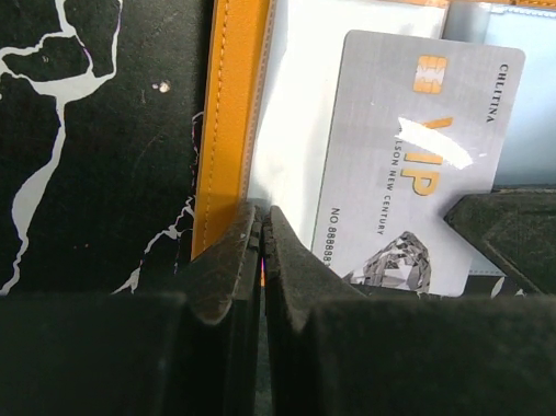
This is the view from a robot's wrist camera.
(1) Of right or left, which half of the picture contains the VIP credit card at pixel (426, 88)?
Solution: right
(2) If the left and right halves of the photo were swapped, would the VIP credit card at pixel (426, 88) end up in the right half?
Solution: no
